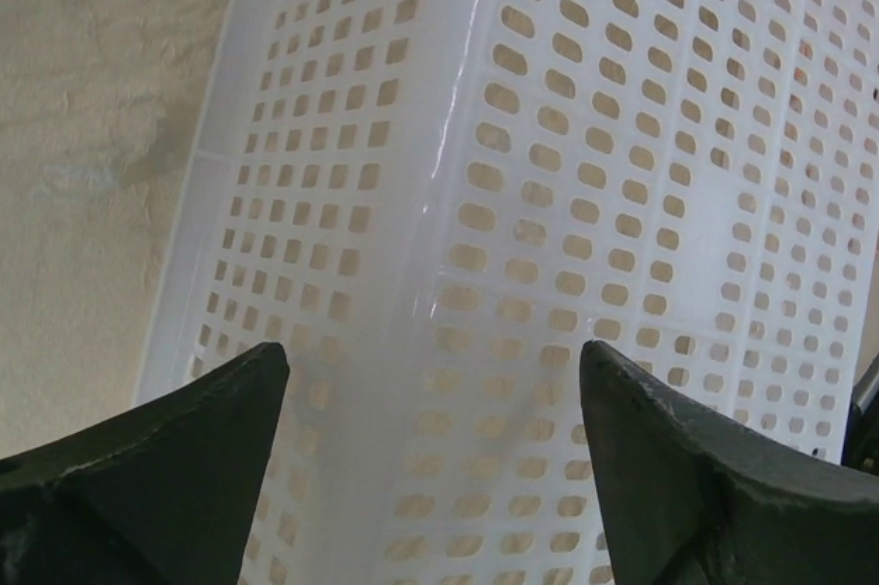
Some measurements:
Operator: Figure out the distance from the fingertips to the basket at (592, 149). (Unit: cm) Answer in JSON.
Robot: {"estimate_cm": 6.4}
